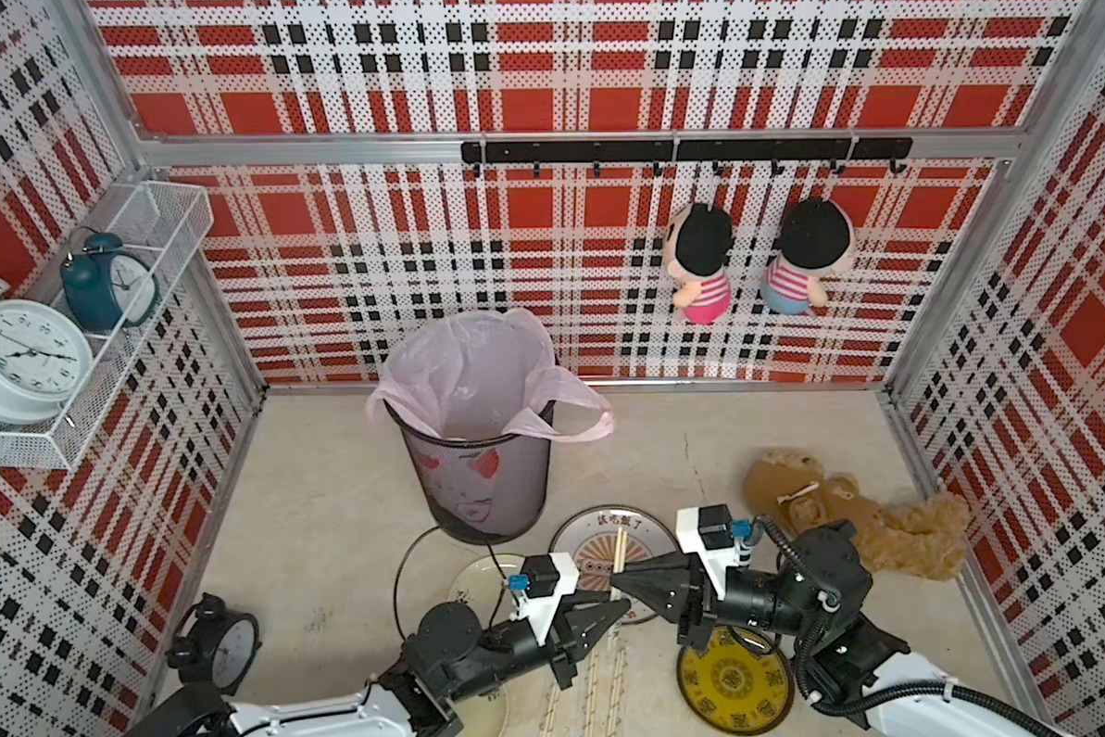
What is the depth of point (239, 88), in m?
0.866
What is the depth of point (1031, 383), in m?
0.940
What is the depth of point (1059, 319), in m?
0.888
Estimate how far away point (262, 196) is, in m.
0.987
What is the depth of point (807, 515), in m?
0.926
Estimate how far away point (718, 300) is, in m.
1.016
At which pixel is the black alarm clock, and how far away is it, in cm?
(213, 645), 82.5 cm
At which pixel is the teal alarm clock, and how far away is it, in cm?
(106, 288), 72.5 cm
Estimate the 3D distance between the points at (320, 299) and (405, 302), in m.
0.140
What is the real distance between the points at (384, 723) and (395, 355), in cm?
47.9
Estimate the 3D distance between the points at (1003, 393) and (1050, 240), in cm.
21.6
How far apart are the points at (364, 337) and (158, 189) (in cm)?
38.7
